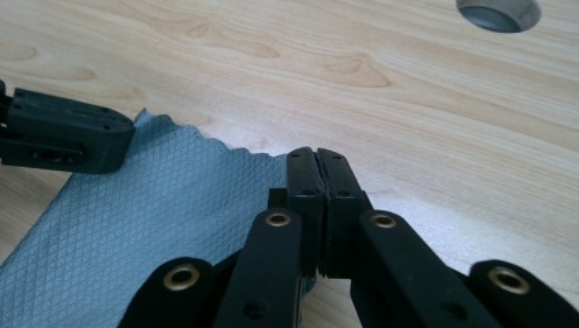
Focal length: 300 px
**Question:** Quick sanity check: the spot at pixel (408, 78) more than 37 centimeters out from the camera?
**Answer:** no

**Question:** At what distance from the camera does the spot at pixel (286, 201) appear, in cm? Number only.
**Answer:** 8.4

**Question:** Estimate the distance from the camera to the spot at pixel (247, 37). In cm, please. Number only.
**Answer:** 18.7

**Question:** Identify the one closer to the camera: the spot at pixel (343, 45) or the spot at pixel (60, 110).
**Answer:** spot at pixel (60, 110)

